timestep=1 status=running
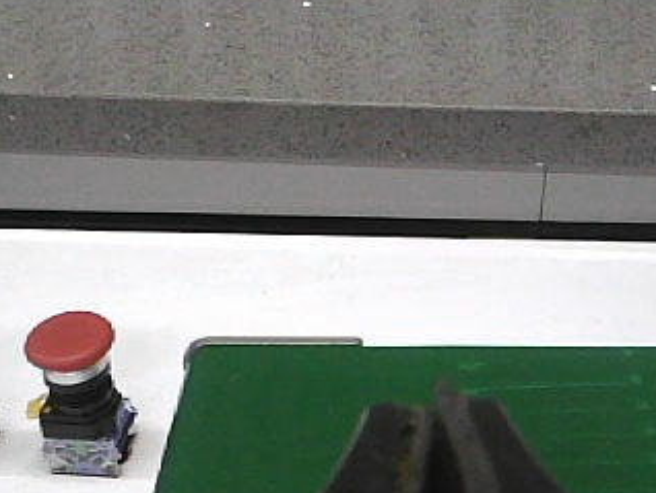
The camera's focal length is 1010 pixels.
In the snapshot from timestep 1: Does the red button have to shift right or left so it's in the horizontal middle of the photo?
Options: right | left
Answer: right
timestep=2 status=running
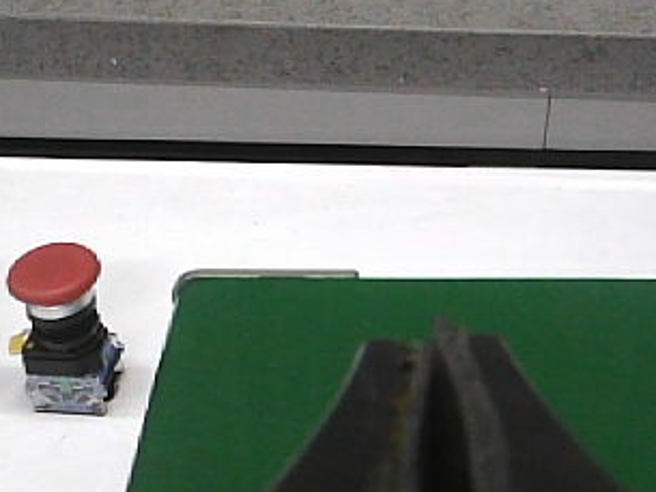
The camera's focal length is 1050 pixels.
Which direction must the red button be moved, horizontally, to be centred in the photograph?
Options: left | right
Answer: right
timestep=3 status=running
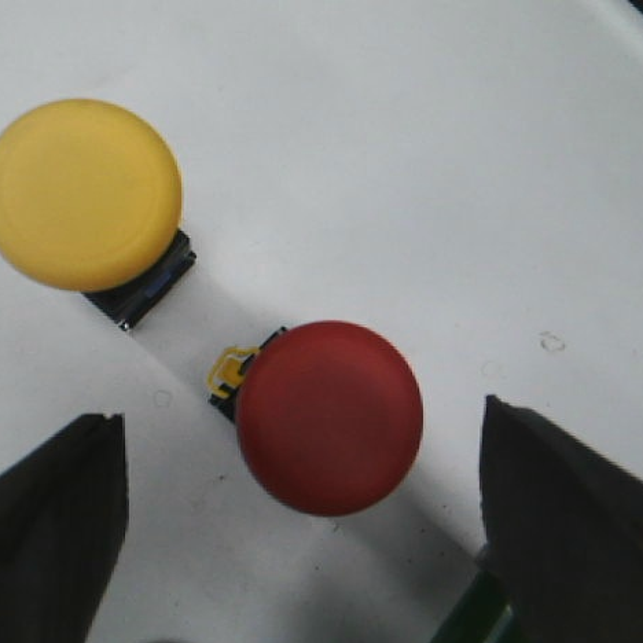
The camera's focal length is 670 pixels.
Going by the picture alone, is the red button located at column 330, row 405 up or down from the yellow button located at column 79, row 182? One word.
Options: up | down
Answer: down
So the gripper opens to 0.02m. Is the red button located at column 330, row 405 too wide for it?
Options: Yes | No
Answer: Yes
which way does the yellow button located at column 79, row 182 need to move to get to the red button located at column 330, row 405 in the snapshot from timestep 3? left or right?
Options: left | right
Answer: right
